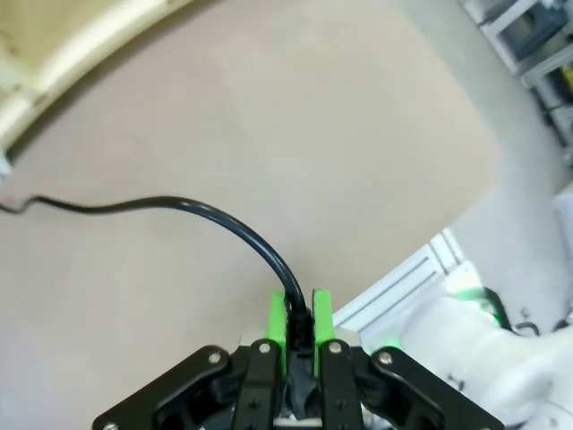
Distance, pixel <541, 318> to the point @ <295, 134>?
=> The distance is about 175 cm.
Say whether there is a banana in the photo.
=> No, there isn't.
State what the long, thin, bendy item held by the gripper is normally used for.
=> Carrying power or signals
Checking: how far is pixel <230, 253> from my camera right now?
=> Approximately 35 cm.
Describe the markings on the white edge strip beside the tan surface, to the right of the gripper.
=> It has dark parallel lines running along its length.
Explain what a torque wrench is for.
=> It tightens bolts or nuts to a chosen amount of twisting force.
